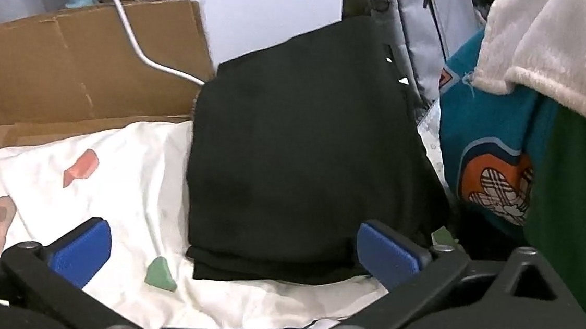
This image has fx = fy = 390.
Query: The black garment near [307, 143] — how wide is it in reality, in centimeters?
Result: Roughly 27.6 centimeters.
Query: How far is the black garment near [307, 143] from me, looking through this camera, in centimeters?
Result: Roughly 43.6 centimeters.
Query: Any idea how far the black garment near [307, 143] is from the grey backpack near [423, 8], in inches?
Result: Roughly 12.1 inches.
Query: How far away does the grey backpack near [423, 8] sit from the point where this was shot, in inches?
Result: Roughly 21.0 inches.
